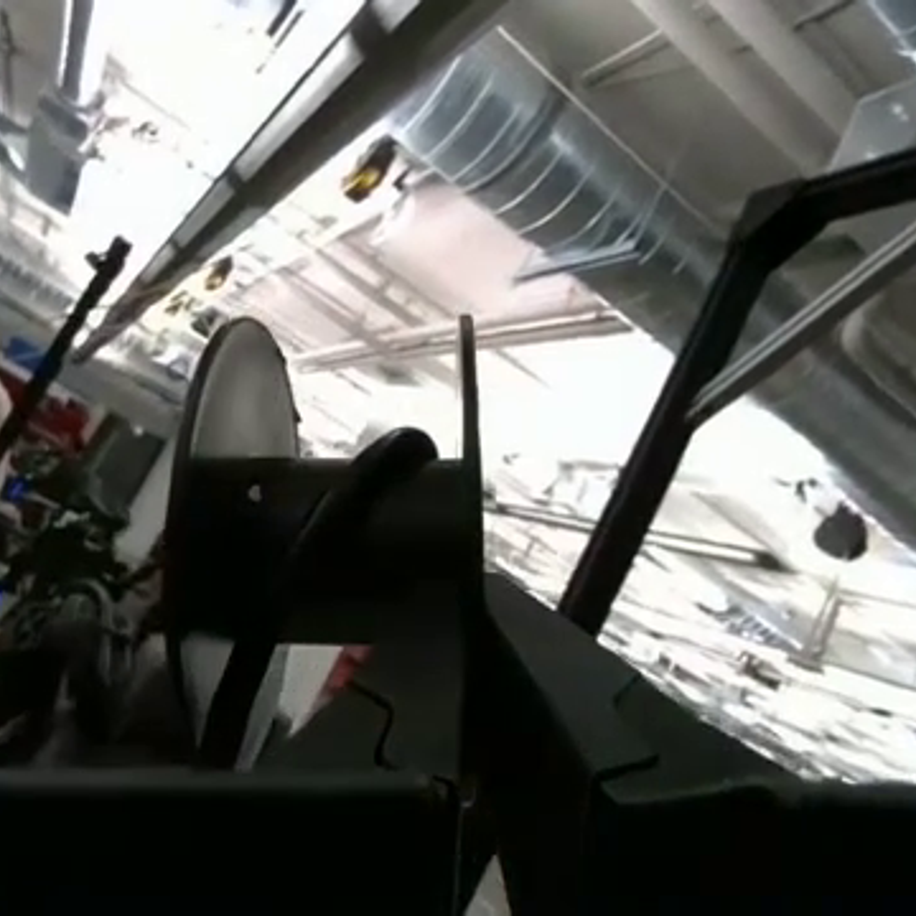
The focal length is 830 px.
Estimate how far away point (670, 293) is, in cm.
293.2
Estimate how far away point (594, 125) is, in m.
2.64
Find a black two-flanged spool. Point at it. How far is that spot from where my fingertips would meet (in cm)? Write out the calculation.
Where the fingertips would meet: pixel (455, 609), depth ≈ 11.0 cm
Black two-flanged spool: pixel (349, 589), depth ≈ 11.9 cm
Ahead = object depth - fingertip depth = 11.9 - 11.0 = 0.9 cm
Right of the fingertips ≈ -1.4 cm
Down from the fingertips ≈ -0.1 cm
Straight-line distance = sqrt(ahead^2 + right^2 + down^2) = sqrt(0.9^2 + (-1.4)^2 + (-0.1)^2) = 1.7 cm
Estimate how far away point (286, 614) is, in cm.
12.0
